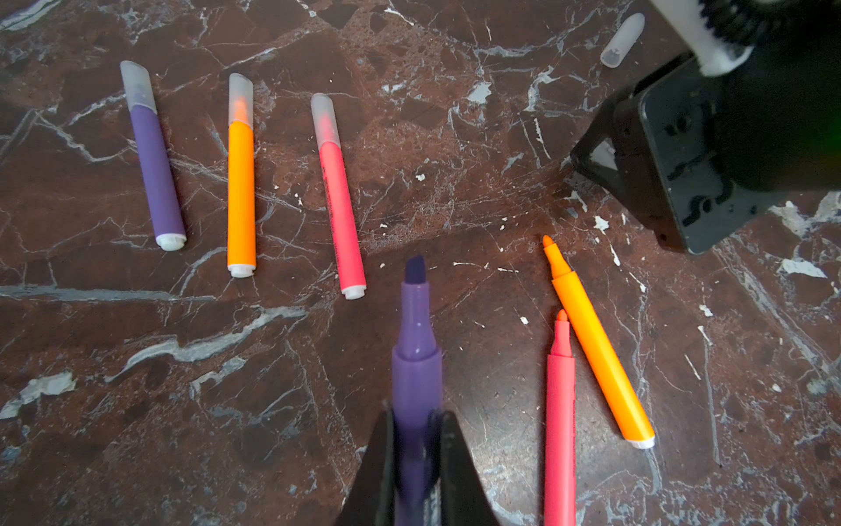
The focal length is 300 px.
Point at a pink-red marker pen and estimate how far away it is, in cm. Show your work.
Position in the image: (343, 225)
Edges: (318, 92), (355, 298)
Apparent size = sqrt((355 - 318)**2 + (298 - 92)**2) = 209 px
Actual size ~ 13.7 cm
Distance from the camera = focal length * actual size / apparent size = 300 * 13.7 / 209 = 19.7 cm
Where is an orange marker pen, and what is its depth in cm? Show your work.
Position in the image: (241, 88)
Edges: (241, 75), (241, 277)
Apparent size = 277 - 75 = 202 px
Actual size ~ 13.8 cm
Distance from the camera = focal length * actual size / apparent size = 300 * 13.8 / 202 = 20.5 cm
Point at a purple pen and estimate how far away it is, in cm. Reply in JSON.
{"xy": [171, 236], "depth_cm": 18.8}
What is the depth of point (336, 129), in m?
0.209
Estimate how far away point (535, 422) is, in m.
0.175
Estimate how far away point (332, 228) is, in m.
0.190
